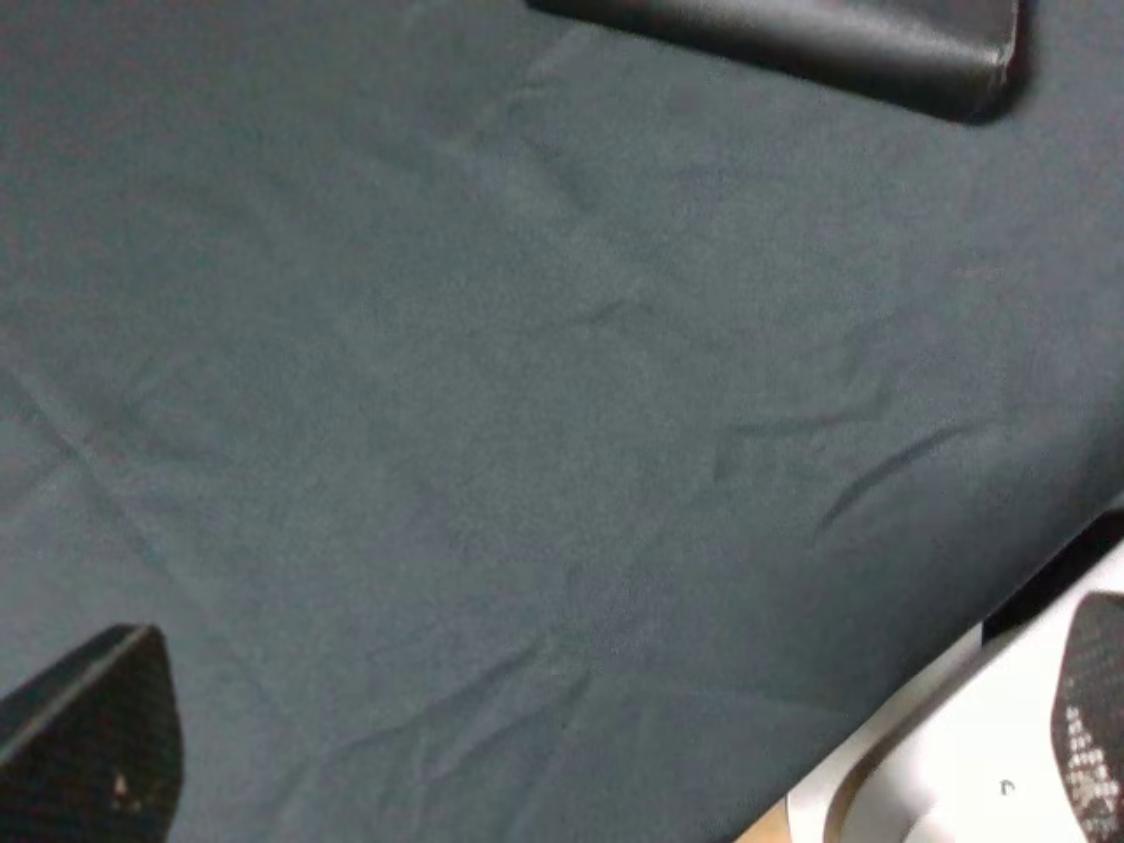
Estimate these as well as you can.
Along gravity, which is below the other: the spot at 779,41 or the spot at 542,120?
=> The one that's lower is the spot at 542,120.
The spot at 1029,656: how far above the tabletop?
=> The spot at 1029,656 is 1.5 centimetres above the tabletop.
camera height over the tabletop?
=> The camera is 37.7 centimetres above the tabletop.
